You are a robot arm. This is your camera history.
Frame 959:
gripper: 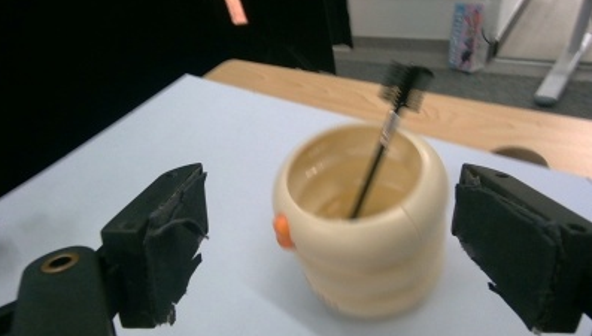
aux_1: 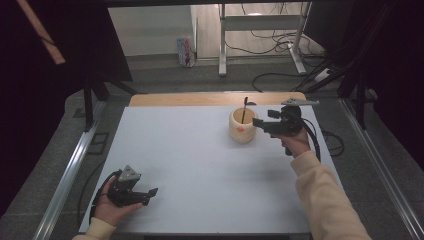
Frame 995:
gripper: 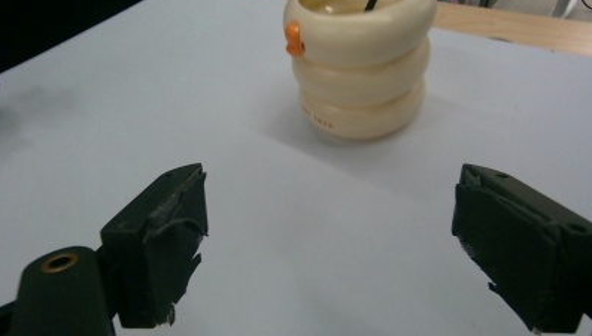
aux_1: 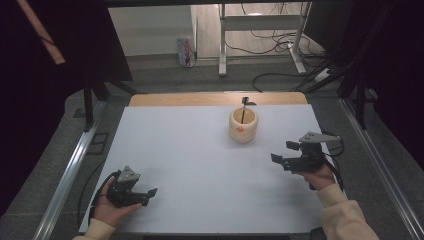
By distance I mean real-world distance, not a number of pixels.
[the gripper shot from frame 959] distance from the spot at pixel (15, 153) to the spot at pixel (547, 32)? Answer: 214.2 centimeters
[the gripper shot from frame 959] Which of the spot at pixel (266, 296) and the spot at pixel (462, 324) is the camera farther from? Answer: the spot at pixel (266, 296)
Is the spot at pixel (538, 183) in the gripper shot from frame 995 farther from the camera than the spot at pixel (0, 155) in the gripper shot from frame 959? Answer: no
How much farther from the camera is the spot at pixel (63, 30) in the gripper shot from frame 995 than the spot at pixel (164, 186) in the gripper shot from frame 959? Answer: 66.8 centimeters
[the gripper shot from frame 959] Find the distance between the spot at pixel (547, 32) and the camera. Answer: 145.6 centimeters
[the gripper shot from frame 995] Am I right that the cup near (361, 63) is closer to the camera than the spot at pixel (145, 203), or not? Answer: no
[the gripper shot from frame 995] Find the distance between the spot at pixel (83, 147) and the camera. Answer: 32.4 centimeters
